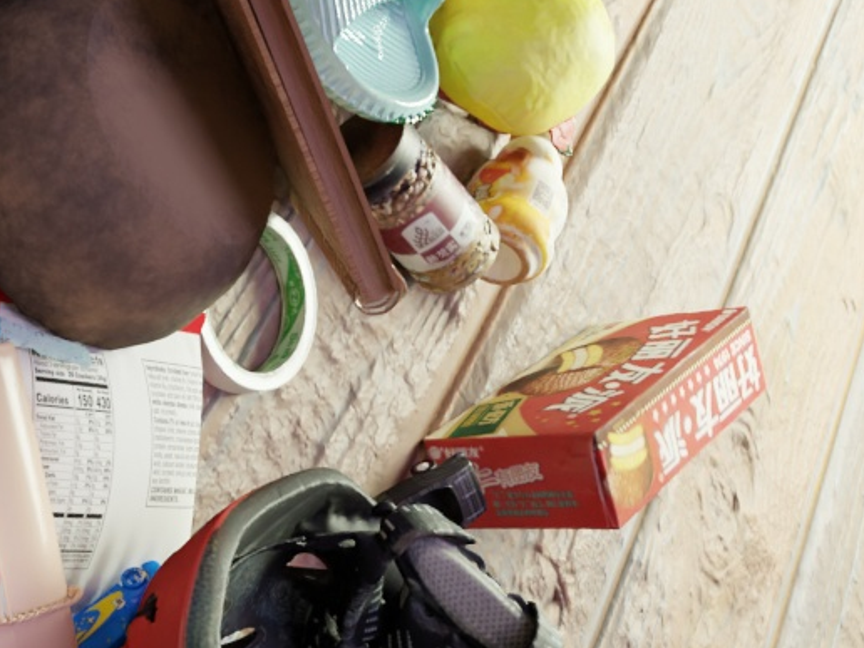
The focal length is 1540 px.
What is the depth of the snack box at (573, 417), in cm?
93.8
